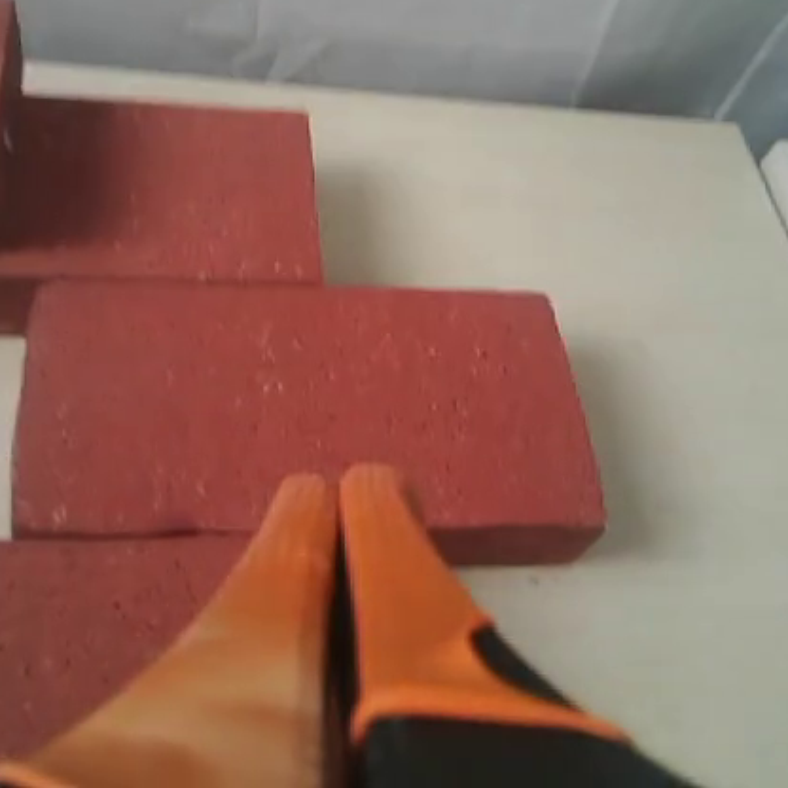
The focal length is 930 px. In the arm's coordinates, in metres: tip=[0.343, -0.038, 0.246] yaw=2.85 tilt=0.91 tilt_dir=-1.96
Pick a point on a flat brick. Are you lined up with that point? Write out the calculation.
Flat brick: at (292, 393)
Going straight down, the gripper lands at: (230, 753)
Offset right in the image ≈ 0.013 m
Offset up in the image ≈ 0.130 m
Image right, in the arm's axes = (cos(yaw), sin(yaw)) = (cos(2.85), sin(2.85)) = (-0.958, 0.287)
Image up, in the arm's axes = (-sin(yaw), cos(yaw)) = (-0.287, -0.958)
Move = offset right * image right + offset up * image up = 0.013 * (-0.958, 0.287) + 0.130 * (-0.287, -0.958) = (-0.050, -0.121) m
Goal = tip + move = (0.343, -0.038) + (-0.050, -0.121) = (0.293, -0.159) m
Length of the move = sqrt((-0.050)^2 + (-0.121)^2) = 0.131 m
Lined up (within 0.02 m)? 0.131 >= 0.02, so no
